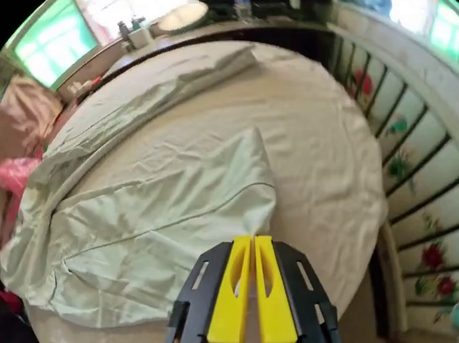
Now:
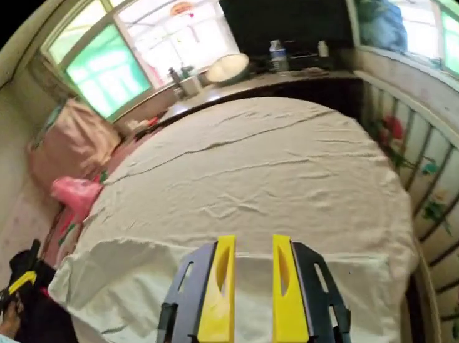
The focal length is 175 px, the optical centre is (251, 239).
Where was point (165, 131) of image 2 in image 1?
[108, 87]
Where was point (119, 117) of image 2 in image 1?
[62, 82]
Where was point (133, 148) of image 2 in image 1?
[74, 111]
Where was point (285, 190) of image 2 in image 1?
[239, 134]
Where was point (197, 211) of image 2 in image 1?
[137, 167]
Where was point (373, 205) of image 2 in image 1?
[342, 153]
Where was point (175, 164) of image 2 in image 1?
[114, 118]
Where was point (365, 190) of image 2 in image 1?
[332, 136]
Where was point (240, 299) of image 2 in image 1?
hidden
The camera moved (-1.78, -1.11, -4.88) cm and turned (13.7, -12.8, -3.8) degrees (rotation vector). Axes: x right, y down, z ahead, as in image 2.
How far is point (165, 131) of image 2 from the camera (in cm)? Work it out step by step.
In image 1: (108, 87)
Lens distortion: too large to triangulate
Estimated depth ≈ 77.2 cm
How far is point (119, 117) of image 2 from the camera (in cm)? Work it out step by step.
In image 1: (62, 82)
Lens distortion: too large to triangulate
Estimated depth ≈ 117.2 cm
